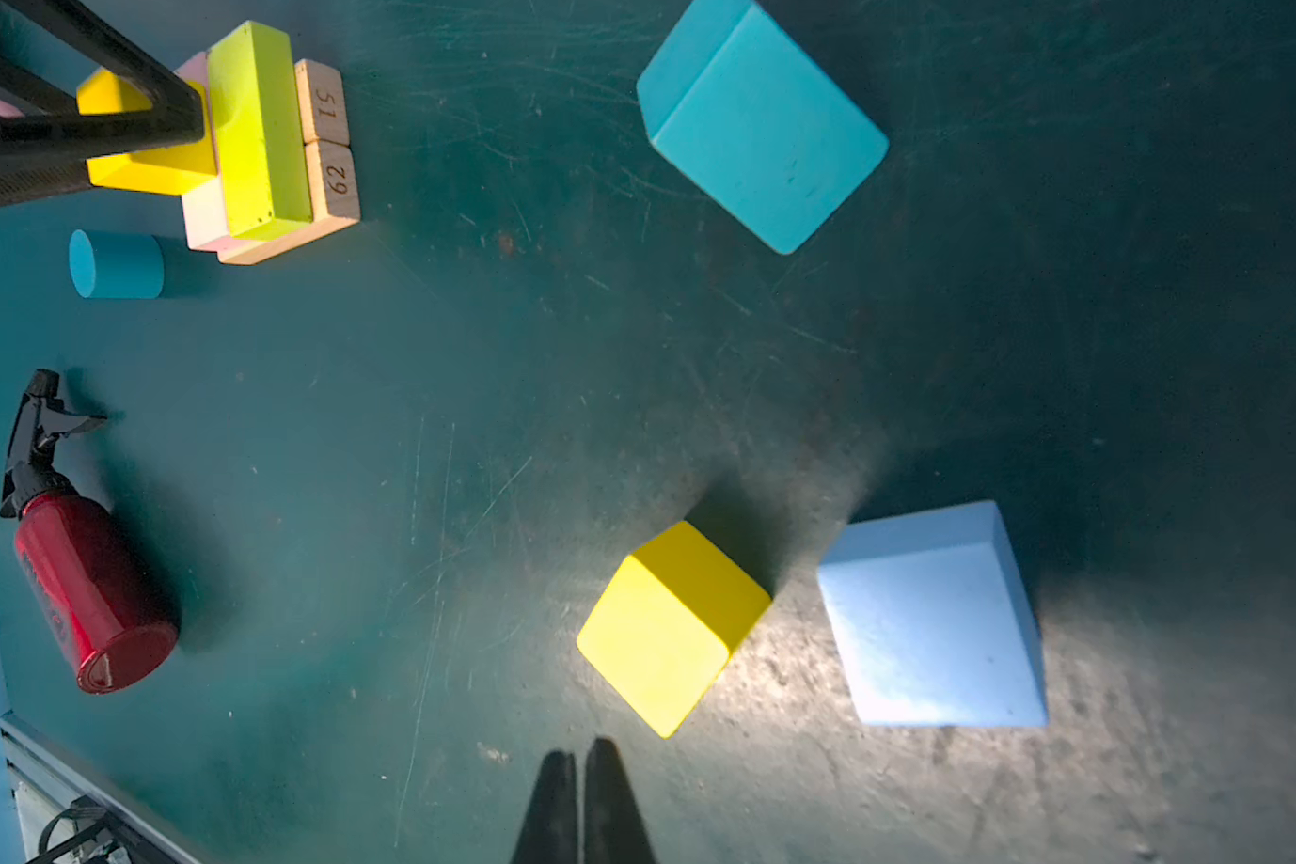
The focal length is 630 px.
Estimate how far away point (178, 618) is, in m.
0.359
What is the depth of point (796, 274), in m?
0.146
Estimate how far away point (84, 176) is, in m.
0.213
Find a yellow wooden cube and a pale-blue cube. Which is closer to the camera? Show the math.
Yellow wooden cube: pixel (253, 99), depth ≈ 20.7 cm
Pale-blue cube: pixel (755, 122), depth ≈ 12.8 cm
Comparison: 12.8 < 20.7
Closer: pale-blue cube
